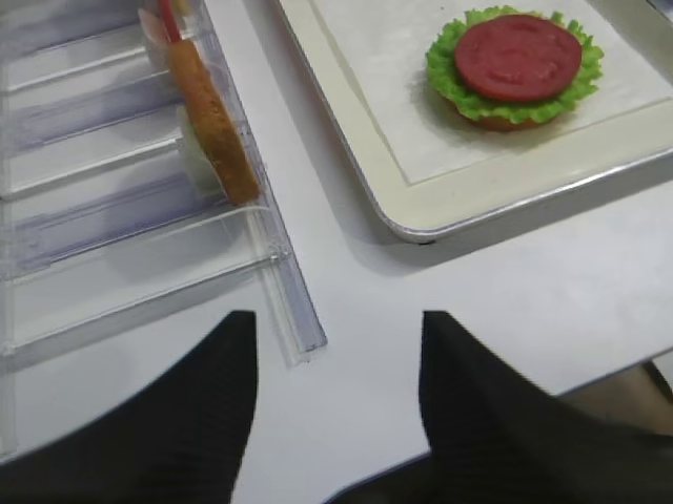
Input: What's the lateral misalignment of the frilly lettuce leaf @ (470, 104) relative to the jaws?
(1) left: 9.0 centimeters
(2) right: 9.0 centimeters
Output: (2)
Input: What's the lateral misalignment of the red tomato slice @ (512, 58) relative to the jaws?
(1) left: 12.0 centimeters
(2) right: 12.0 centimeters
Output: (2)
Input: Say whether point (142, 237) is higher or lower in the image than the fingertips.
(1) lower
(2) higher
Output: (2)
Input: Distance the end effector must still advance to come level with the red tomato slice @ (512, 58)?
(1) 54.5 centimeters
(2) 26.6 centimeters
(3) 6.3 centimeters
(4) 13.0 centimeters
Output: (2)
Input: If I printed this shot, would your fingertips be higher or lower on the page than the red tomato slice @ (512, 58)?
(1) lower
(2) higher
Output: (1)
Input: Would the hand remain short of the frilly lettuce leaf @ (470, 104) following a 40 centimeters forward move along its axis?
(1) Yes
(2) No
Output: (2)
